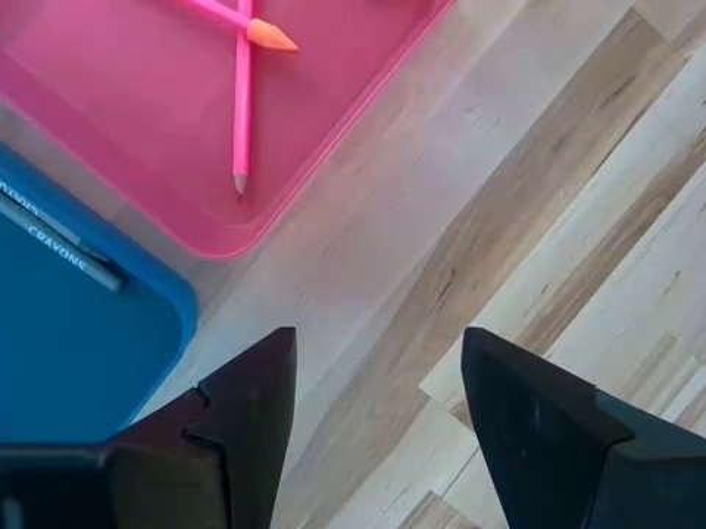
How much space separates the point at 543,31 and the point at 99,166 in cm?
23.8

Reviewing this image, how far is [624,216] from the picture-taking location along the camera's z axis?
0.861 ft

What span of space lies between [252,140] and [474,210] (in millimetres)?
121

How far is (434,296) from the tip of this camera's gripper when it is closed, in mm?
150

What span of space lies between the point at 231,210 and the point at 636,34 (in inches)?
9.20

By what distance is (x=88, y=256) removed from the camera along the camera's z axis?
235 mm

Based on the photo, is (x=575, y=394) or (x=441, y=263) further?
(x=441, y=263)

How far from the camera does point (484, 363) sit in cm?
9.3

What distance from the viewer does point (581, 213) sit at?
26.0 cm

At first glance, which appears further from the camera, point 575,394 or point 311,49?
point 311,49

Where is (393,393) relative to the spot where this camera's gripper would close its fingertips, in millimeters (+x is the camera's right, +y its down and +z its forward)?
(14, 49, 148)

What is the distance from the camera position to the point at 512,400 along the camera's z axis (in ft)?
0.271

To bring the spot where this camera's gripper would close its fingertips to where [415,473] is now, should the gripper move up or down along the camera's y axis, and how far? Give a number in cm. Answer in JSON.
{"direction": "down", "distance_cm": 9.6}

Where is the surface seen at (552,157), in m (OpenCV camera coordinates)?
(0.106, -0.057, 0.256)

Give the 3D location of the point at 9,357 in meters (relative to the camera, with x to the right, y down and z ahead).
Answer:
(-0.174, 0.047, 0.236)

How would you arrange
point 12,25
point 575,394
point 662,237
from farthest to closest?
1. point 662,237
2. point 12,25
3. point 575,394

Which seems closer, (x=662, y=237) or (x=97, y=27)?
(x=97, y=27)

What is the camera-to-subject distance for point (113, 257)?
227 mm

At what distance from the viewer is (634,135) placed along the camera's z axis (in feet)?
0.852

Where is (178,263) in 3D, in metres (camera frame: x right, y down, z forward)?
(-0.089, 0.000, 0.241)

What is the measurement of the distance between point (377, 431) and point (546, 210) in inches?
5.92

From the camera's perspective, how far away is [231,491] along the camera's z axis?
0.196 feet

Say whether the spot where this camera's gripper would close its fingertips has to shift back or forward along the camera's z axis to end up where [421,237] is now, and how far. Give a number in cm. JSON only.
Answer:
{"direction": "forward", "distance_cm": 14.3}

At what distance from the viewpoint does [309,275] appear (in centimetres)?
24.8

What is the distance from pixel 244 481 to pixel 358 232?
0.190 meters

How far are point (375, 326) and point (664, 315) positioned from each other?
0.538 ft

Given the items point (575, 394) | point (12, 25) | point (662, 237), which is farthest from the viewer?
point (662, 237)
